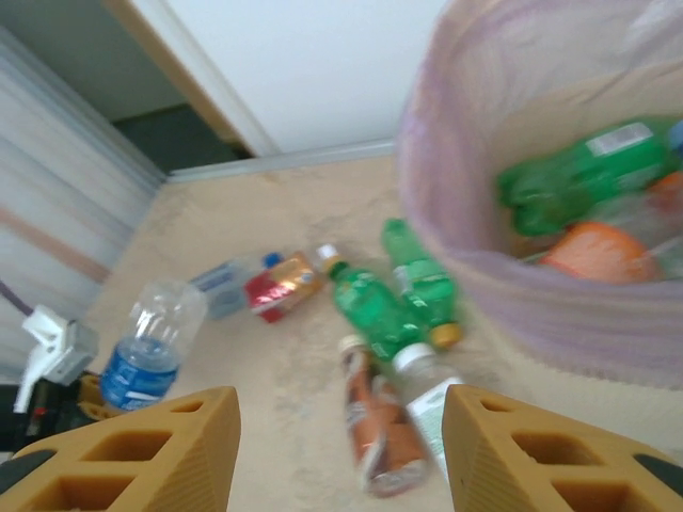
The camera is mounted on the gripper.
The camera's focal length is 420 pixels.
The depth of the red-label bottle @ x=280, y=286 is 535 mm.
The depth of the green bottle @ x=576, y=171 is 302 mm.
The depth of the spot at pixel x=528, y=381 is 401 mm.
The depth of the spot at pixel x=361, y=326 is 468 mm.
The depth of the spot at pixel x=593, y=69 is 299 mm.
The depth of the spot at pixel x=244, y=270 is 586 mm.
